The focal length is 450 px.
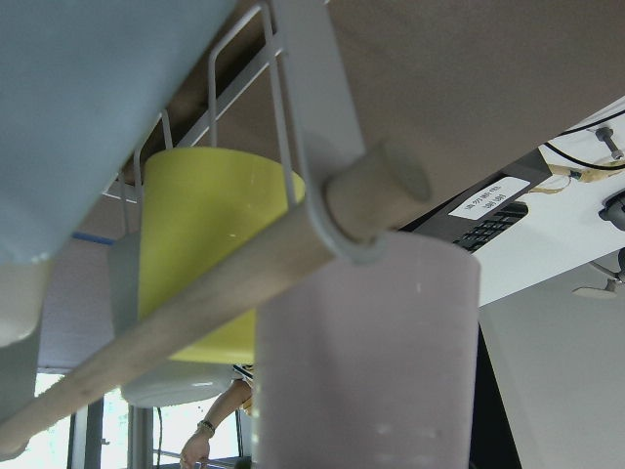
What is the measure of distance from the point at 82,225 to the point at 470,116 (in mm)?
311

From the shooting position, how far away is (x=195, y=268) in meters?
0.17

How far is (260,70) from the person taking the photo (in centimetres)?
24.5

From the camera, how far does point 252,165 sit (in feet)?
0.59

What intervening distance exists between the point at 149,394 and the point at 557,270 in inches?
37.59

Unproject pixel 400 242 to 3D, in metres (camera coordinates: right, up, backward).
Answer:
(0.022, -0.002, -0.113)

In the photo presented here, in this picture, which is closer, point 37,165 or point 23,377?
point 37,165

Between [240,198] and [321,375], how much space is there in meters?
0.09

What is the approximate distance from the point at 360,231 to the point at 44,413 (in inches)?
5.92

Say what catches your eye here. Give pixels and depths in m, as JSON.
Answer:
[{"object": "cup", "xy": [371, 353], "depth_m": 0.109}]

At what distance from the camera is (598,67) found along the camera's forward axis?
30.5cm

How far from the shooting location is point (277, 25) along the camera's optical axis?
0.10 metres

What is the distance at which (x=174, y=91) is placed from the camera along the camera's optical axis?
108 mm

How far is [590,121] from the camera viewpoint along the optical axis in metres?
0.53

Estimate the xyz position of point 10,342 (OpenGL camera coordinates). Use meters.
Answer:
(-0.092, -0.033, -0.137)

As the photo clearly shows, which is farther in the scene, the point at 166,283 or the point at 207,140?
the point at 207,140

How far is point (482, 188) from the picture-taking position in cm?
48.7

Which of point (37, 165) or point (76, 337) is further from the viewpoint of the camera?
point (76, 337)
